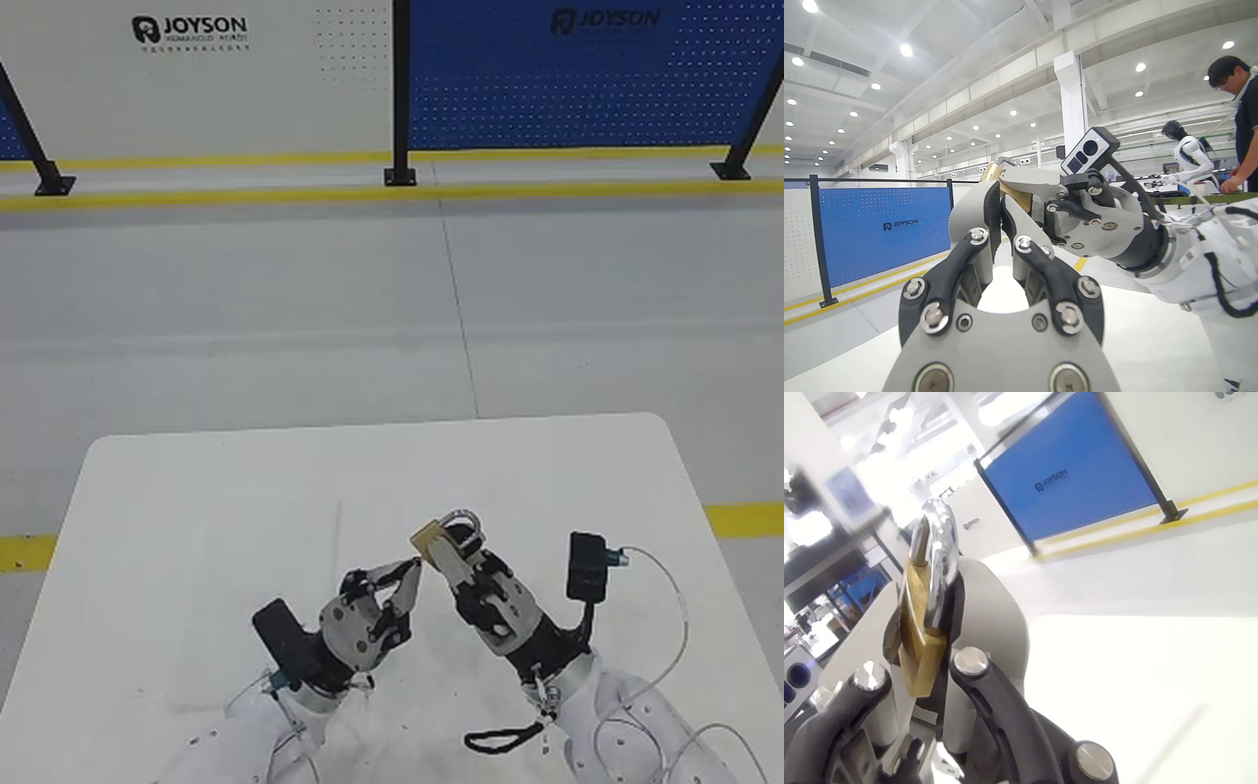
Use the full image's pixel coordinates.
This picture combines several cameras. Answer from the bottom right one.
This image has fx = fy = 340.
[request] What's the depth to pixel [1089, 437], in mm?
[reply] Close to 2434 mm.
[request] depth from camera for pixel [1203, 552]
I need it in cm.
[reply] 193.3 cm from the camera.
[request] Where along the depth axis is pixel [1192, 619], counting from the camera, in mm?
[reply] That's 532 mm.
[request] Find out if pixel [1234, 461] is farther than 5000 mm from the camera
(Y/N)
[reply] N.
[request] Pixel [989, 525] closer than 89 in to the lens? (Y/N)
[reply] N.
